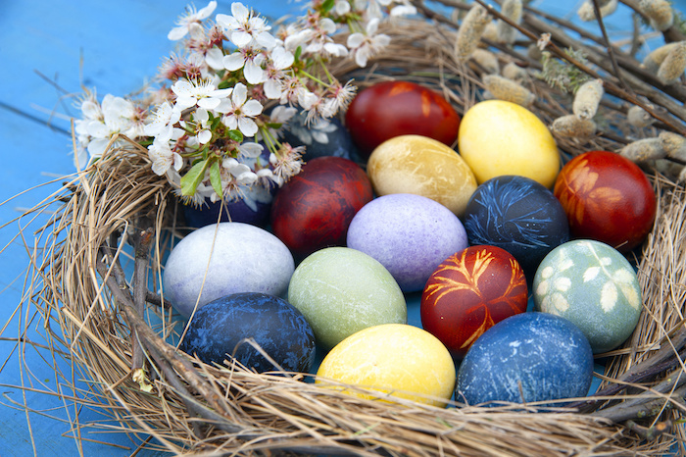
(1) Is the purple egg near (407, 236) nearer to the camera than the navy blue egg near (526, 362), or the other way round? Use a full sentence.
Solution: Weighing the navy blue egg near (526, 362) against the purple egg near (407, 236) for camera distance, the nearer is the navy blue egg.
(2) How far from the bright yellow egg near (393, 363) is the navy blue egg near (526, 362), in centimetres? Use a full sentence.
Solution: The bright yellow egg near (393, 363) lies at a distance from the navy blue egg near (526, 362) of about 4.9 centimetres.
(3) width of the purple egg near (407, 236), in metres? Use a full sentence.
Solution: The span of the purple egg near (407, 236) from edge to edge is 0.044 metres.
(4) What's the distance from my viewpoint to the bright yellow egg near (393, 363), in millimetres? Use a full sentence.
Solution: From where the picture was taken, the bright yellow egg near (393, 363) is about 252 millimetres away.
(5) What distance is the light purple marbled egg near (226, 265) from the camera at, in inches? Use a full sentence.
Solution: The depth of the light purple marbled egg near (226, 265) is 11.6 inches.
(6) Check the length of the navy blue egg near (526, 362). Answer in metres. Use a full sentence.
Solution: End to end, the navy blue egg near (526, 362) spans about 0.051 metres.
